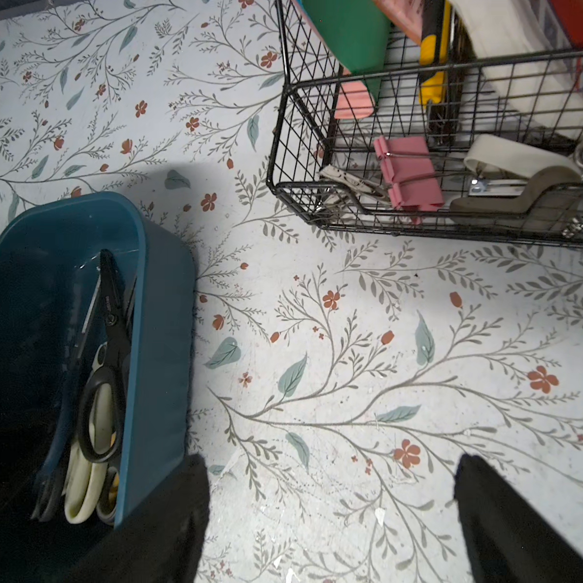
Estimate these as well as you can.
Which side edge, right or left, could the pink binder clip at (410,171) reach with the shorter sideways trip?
right
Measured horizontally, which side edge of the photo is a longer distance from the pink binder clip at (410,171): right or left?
left
